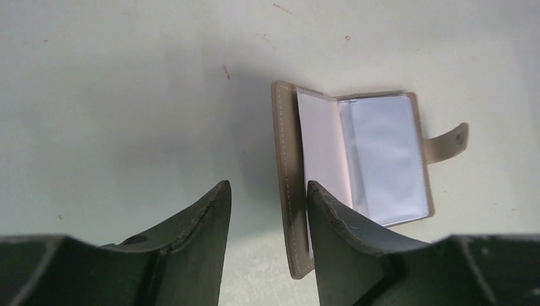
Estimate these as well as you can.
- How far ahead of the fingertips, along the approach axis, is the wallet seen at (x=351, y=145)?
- 5.6 cm along the approach axis.
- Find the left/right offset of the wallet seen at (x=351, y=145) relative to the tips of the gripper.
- Maybe 6.3 cm right.
